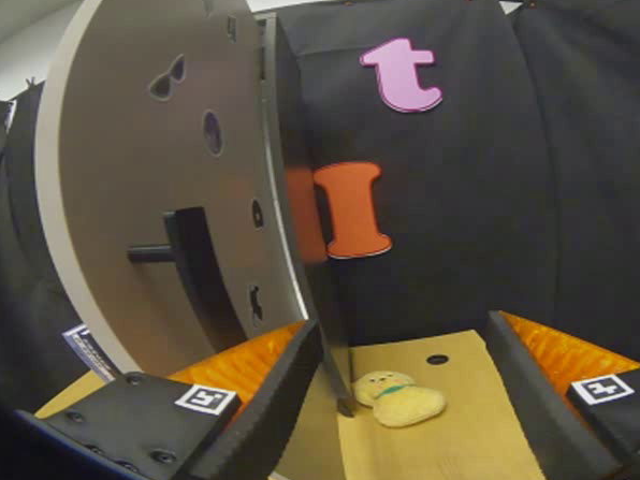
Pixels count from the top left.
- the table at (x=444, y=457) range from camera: 49 cm
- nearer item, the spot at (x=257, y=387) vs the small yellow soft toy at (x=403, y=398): the spot at (x=257, y=387)
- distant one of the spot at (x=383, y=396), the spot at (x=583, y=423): the spot at (x=383, y=396)
